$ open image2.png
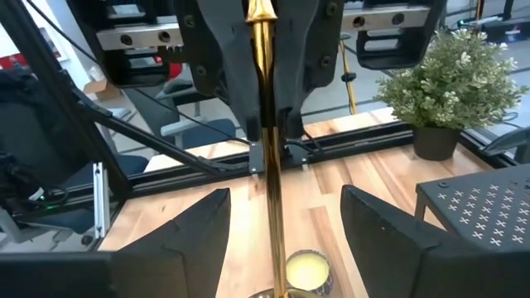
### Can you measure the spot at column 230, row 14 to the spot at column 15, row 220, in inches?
31.0

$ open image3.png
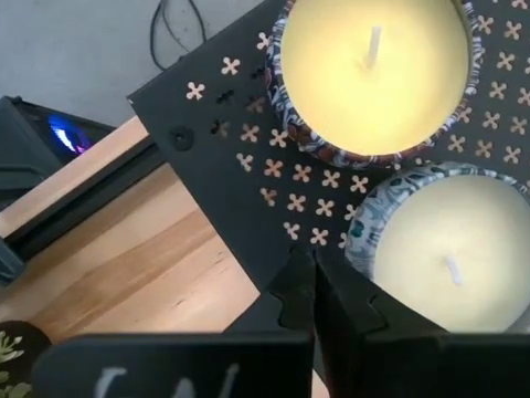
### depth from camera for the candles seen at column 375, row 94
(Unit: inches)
4.0

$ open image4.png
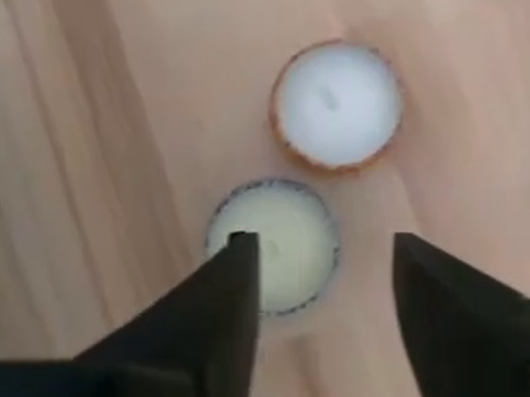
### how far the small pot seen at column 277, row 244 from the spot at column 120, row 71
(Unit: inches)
4.8

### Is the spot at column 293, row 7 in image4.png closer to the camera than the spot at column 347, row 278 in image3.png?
no

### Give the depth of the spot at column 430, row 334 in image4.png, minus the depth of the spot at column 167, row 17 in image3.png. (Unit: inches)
-39.0

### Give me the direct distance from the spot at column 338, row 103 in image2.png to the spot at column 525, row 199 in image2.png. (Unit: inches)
104.3

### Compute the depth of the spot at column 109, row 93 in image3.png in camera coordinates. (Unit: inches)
43.3

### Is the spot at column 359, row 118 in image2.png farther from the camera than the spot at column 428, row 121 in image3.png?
yes

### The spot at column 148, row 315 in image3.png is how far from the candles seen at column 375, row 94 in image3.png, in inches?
9.9

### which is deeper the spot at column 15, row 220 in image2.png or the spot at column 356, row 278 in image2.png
spot at column 15, row 220 in image2.png

